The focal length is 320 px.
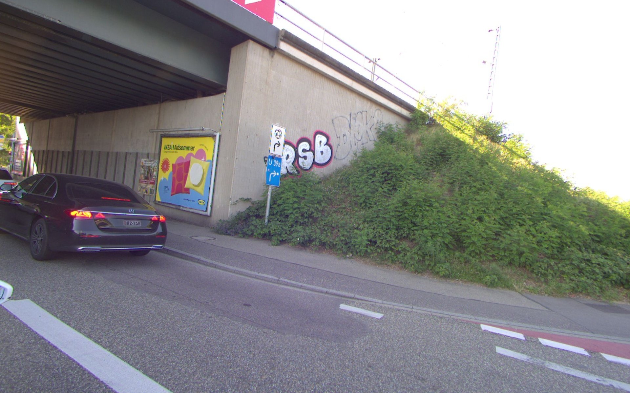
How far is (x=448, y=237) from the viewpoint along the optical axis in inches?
324

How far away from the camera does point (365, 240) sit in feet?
27.7

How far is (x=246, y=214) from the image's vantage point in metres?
10.6

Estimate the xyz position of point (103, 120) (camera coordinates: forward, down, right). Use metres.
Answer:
(17.09, -4.32, -11.25)

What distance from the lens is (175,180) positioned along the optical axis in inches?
485

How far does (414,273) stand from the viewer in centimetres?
771

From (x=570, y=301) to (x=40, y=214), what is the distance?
34.0 ft

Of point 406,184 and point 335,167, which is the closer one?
point 406,184

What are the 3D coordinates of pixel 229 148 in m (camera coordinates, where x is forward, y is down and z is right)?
(10.68, -1.79, -2.87)

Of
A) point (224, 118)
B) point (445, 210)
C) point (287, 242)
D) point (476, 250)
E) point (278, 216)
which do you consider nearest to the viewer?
point (476, 250)

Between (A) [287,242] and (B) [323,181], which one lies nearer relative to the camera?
(A) [287,242]

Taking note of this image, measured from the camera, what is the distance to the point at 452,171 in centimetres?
1032

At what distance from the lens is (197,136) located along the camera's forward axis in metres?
11.6

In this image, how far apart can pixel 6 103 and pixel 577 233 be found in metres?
31.3

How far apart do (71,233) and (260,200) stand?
613 centimetres

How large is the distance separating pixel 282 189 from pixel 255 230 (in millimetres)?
1820

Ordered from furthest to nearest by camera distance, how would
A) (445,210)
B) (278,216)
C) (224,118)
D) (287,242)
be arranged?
(224,118), (278,216), (287,242), (445,210)

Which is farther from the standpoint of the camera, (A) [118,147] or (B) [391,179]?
(A) [118,147]

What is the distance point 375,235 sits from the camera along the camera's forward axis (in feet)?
28.7

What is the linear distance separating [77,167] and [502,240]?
71.4 feet

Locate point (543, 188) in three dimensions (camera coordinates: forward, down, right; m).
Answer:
(10.26, -0.52, 7.20)

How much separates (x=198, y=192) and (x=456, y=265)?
8532 millimetres

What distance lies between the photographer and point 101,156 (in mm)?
16952
